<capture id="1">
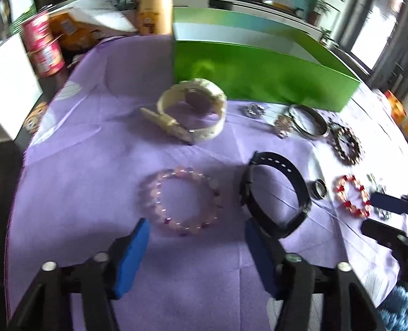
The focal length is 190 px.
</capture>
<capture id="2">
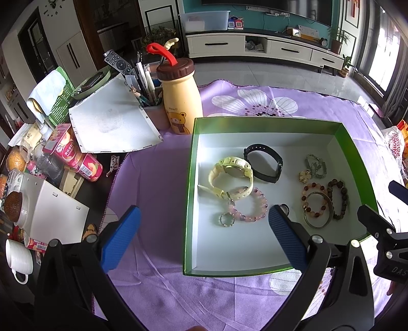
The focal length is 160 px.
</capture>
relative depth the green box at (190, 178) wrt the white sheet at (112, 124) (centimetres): -7.7
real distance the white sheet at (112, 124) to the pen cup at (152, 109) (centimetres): 8.1
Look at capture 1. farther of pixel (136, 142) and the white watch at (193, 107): white watch at (193, 107)
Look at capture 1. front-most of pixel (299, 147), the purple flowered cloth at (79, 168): purple flowered cloth at (79, 168)
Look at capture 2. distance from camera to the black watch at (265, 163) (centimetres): 25.4
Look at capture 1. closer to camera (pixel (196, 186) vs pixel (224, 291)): pixel (224, 291)
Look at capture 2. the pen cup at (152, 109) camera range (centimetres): 27.5
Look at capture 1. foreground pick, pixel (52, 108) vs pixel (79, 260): pixel (79, 260)
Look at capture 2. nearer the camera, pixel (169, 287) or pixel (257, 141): pixel (169, 287)
